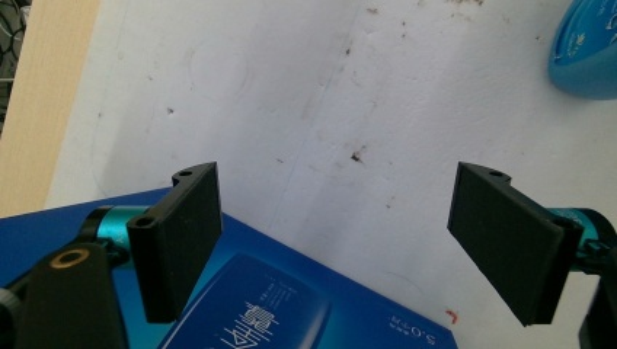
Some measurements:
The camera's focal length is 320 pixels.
Prompt: I want to know how far the box at (291, 309) is from the bottle at (588, 58).
Response: Approx. 8.1 inches

Prompt: From the spot at (448, 131), how far is the spot at (508, 48)?
Response: Approx. 2.5 inches

Prompt: How far apart are the spot at (284, 186) and the spot at (191, 112) in real space, point to point?
Response: Approx. 3.8 inches

Prompt: Between the spot at (47, 243) and the spot at (403, 93), how far is it?
Response: Approx. 8.9 inches

Prompt: I'd like the distance from the camera to the box at (291, 309).
Response: Approx. 6.8 inches

Prompt: From the camera, how far is the spot at (191, 112)?
Response: Approx. 10.1 inches

